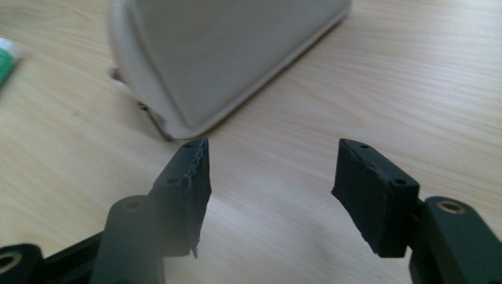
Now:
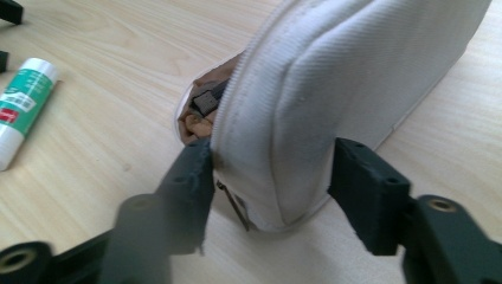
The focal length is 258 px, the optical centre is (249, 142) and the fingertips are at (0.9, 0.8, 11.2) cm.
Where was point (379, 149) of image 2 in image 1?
[275, 80]
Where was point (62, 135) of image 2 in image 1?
[22, 97]
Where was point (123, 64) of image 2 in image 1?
[78, 42]
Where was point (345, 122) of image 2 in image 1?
[215, 37]
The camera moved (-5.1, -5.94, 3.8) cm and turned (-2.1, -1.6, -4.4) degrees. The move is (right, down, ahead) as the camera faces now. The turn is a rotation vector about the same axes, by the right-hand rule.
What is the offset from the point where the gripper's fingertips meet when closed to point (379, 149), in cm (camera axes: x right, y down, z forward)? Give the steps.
Same point in image 1: (275, 80)
Lens distortion: small
Without the rotation = (275, 80) rotated by (2.1, 1.6, 4.4) degrees = (288, 72)
Disparity in x = 288 - 379 = -91 px
Pixels from centre = 288 - 249 = 39 px
Depth = (focal length * move right - pixels from centre * move ahead) / disparity = (258 * (-5.1) - 39 * 3.8) / (-91) = (-1315.8 - 148.2) / (-91) = -1464 / (-91) = 16.1 cm
Right of the camera = (x - centre x) * depth / focal length = (379 - 249) * 16.1 / 258 = 8.1 cm
Down from the camera = (y - centre y) * depth / focal length = (149 - 142) * 16.1 / 258 = 0.4 cm
From the fingertips = (right, down, depth) - fingertips = (8.1, 0.4, 16.1) - (0.9, 0.8, 11.2) = (7.2, -0.4, 4.9) cm
Between the fingers? no
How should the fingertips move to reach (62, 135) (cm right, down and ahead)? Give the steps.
Same point in image 1: (22, 97)
Lens distortion: small
Without the rotation = (22, 97) rotated by (2.1, 1.6, 4.4) degrees = (37, 72)
Disparity in y = 72 - 135 = -63 px
Pixels from centre = 72 - 142 = -70 px
Depth = (focal length * move down - pixels from centre * move ahead) / disparity = (258 * (-5.94) - (-70) * 3.8) / (-63) = (-1532.52 - (-266)) / (-63) = -1266.52 / (-63) = 20.1 cm
Right of the camera ≈ -14.8 cm
Down from the camera ≈ -0.6 cm
From the fingertips = (right, down, depth) - fingertips = (-14.8, -0.6, 20.1) - (0.9, 0.8, 11.2) = (-15.7, -1.4, 8.9) cm
Between the fingers? no
